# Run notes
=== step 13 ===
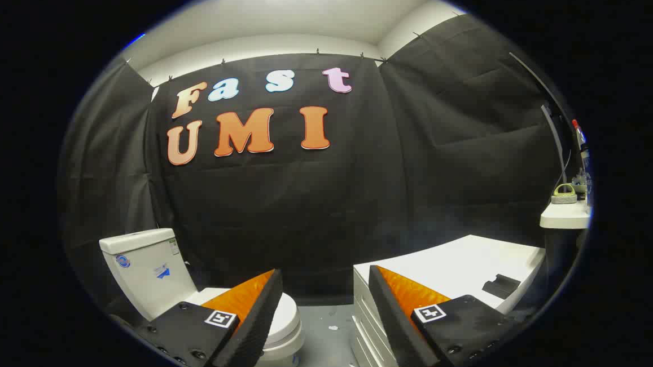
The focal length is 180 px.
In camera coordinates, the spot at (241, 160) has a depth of 111cm.
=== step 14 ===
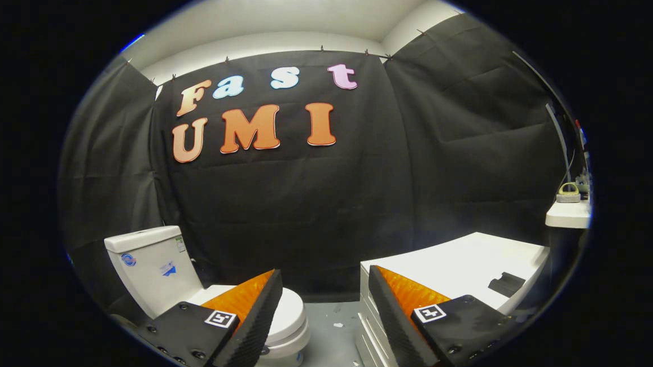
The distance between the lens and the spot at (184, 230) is 110cm.
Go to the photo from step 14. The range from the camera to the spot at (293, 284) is 119cm.
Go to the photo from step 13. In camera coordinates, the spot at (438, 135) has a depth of 93cm.
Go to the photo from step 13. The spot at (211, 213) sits 109cm from the camera.
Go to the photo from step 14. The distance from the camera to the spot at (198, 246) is 110cm.
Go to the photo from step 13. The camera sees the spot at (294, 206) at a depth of 116cm.
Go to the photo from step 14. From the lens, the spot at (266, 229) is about 115cm away.
